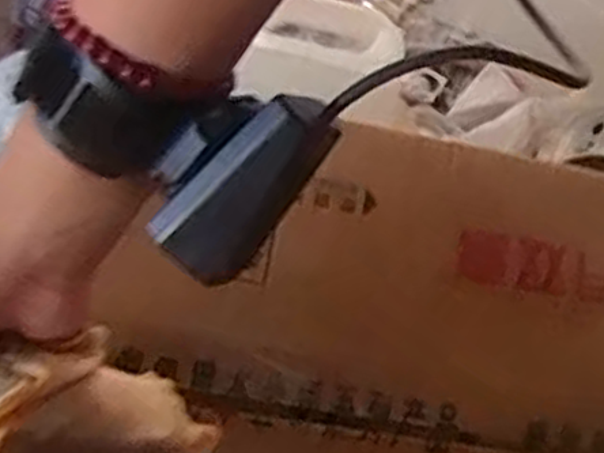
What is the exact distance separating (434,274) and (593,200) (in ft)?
0.34

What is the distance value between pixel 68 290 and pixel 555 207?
0.28 metres

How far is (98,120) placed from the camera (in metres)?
0.30

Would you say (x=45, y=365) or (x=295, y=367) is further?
(x=295, y=367)

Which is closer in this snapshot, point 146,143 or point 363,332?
point 146,143

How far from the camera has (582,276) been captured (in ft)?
1.67

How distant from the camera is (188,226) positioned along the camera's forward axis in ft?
1.05

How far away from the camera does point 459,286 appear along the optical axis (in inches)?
19.95

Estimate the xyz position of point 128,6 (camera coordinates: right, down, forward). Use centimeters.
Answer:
(-5.1, -6.6, 28.0)

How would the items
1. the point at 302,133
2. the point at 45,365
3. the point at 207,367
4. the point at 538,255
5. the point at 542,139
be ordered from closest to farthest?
1. the point at 302,133
2. the point at 45,365
3. the point at 207,367
4. the point at 538,255
5. the point at 542,139

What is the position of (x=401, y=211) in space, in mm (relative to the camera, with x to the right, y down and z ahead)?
(55, -8, 506)

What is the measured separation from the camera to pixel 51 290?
1.165 ft

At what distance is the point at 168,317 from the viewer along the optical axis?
46.5 centimetres

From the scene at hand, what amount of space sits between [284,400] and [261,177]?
0.19m

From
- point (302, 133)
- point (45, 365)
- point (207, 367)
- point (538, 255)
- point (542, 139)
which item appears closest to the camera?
point (302, 133)

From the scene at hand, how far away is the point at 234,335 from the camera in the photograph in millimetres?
472

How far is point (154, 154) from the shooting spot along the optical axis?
0.32 m

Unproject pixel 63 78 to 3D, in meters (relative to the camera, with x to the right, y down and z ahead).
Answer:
(-0.074, -0.047, 0.300)

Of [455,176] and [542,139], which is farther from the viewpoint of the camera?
[542,139]

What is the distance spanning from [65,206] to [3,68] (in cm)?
63.1

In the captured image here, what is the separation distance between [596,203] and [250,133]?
287 millimetres

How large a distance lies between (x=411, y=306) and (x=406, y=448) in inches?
2.86

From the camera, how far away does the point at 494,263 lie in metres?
0.51
